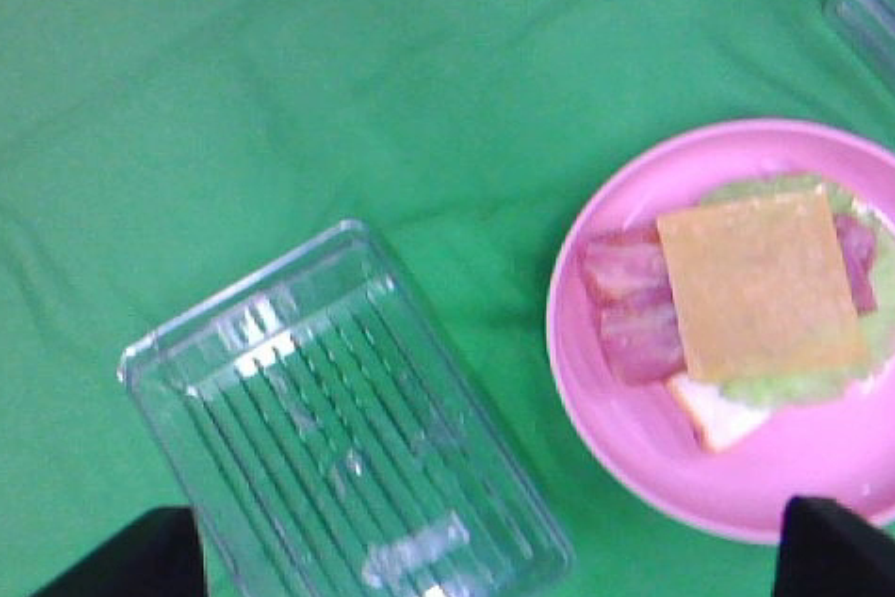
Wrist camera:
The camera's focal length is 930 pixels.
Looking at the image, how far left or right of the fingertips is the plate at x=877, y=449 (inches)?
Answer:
right by 7.5in
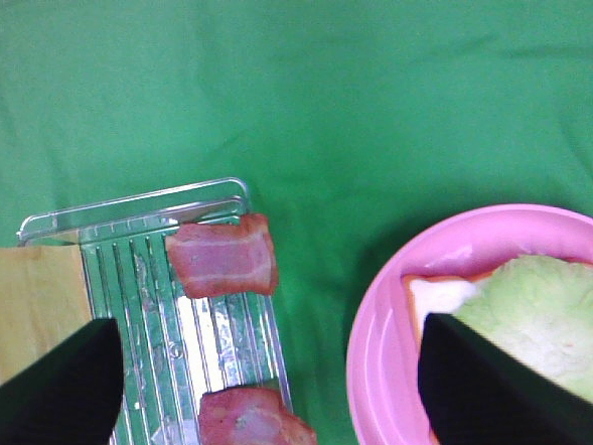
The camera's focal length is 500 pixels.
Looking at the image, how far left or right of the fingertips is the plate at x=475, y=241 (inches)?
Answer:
right by 5.3in
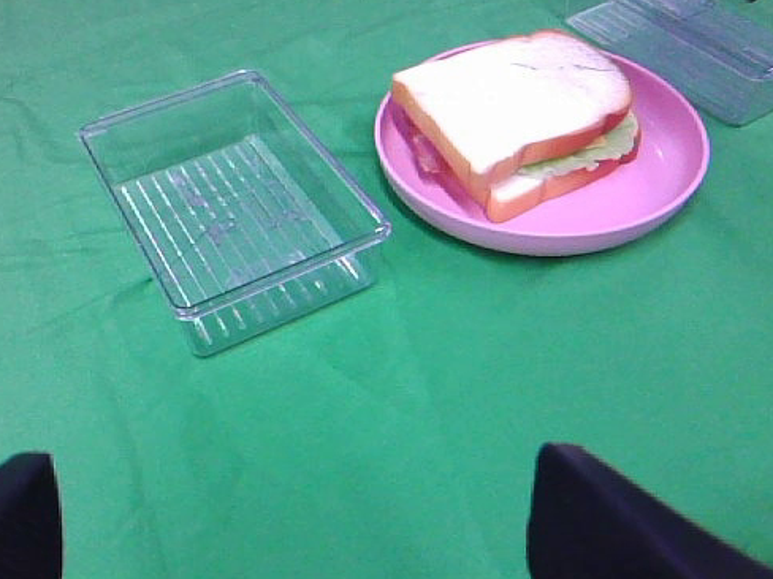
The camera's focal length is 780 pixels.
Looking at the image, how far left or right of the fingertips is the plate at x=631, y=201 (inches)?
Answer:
right by 8.7in
